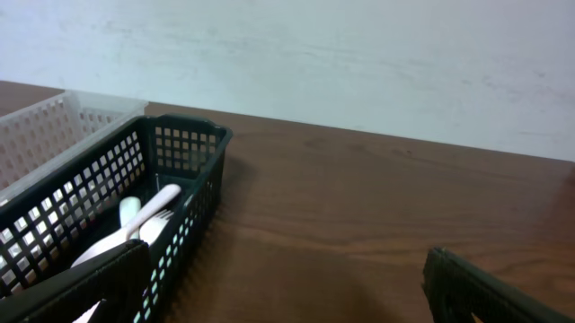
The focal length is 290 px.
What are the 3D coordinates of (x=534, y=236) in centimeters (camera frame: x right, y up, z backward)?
(33.1, -10.1, -38.4)

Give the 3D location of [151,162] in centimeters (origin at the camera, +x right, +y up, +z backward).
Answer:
(-18.1, -0.4, -39.3)

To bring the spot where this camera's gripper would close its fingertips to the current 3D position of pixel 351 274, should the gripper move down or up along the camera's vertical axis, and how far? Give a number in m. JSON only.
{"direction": "down", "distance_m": 0.084}

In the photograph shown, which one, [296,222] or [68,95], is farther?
[68,95]

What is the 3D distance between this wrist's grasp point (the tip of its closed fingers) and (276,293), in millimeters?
200

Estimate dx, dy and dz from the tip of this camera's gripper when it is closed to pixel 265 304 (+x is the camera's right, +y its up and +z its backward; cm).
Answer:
(-1.7, -9.6, -16.8)

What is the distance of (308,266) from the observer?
11.96 inches

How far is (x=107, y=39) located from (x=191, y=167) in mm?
369

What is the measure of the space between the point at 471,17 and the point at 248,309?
0.553 metres

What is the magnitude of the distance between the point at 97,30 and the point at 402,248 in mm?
648

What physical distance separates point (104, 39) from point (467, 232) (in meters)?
0.700

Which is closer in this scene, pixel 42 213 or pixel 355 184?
pixel 42 213

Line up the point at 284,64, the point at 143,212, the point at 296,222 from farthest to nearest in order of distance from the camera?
the point at 284,64, the point at 296,222, the point at 143,212

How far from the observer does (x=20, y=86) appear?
63.1 centimetres

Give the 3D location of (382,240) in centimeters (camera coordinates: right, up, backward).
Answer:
(11.7, -9.6, -34.9)

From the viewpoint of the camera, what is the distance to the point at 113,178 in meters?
0.329

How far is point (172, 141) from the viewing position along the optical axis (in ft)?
1.251

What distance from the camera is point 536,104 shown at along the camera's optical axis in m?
0.545

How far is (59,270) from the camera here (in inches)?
10.30

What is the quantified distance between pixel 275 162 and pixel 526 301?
1.374 ft

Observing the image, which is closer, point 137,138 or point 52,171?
point 52,171

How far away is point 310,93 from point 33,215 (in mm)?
463

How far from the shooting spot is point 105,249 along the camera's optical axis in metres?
0.276

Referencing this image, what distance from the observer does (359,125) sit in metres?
0.605

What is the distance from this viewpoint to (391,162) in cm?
51.5

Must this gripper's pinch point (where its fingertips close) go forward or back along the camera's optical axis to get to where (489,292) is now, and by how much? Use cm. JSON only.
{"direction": "back", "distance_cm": 2.9}

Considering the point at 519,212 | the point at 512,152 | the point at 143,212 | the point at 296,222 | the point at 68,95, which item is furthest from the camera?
the point at 512,152
